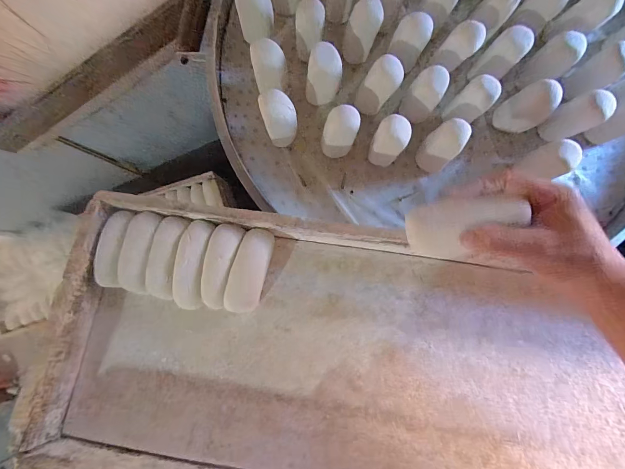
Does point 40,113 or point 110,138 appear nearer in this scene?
point 40,113

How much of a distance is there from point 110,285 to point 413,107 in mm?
446

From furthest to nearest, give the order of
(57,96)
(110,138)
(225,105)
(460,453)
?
(110,138)
(57,96)
(225,105)
(460,453)

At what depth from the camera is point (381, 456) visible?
0.332 metres

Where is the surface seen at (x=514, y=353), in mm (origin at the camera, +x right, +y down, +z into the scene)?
(230, 135, 354)

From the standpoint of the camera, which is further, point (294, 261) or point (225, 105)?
point (225, 105)

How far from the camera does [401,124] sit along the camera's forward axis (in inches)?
15.41

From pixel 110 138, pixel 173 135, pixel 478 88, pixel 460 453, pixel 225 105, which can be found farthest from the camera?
pixel 173 135

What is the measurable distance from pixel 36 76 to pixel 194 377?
21.30 inches

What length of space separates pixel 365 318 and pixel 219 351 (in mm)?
179

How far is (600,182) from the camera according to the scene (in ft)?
1.510

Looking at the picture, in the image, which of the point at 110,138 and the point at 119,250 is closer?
the point at 119,250

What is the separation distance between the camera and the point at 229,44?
47.0 centimetres

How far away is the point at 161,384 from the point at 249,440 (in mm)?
122

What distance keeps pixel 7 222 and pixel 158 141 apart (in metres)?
0.486

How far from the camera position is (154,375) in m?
0.370

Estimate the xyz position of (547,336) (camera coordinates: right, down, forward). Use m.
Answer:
(0.271, 0.117, 0.358)

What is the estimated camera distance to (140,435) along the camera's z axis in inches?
13.91

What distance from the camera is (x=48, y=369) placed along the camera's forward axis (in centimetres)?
32.6

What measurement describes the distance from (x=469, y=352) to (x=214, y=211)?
0.336 meters

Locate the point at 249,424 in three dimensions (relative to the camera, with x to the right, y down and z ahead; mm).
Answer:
(-71, 213, 348)

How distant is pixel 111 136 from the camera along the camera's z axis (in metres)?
0.832

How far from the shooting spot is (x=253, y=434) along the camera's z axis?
13.60 inches
